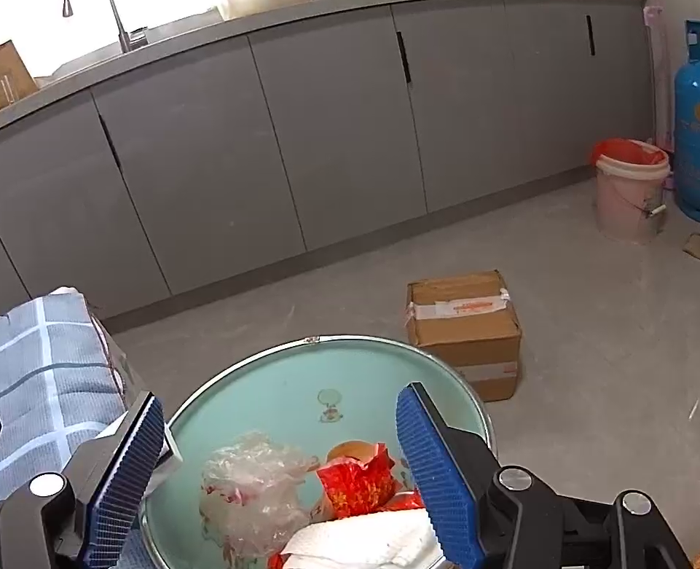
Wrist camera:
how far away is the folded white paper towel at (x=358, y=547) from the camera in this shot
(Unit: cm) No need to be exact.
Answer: 24 centimeters
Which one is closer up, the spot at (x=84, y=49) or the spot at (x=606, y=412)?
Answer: the spot at (x=606, y=412)
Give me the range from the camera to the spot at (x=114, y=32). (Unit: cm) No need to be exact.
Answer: 127 centimeters
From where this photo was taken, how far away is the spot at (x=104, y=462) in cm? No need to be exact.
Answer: 8 centimeters
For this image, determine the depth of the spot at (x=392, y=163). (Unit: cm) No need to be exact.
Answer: 129 centimeters
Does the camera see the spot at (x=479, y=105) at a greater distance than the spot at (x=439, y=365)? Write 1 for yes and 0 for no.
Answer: 1
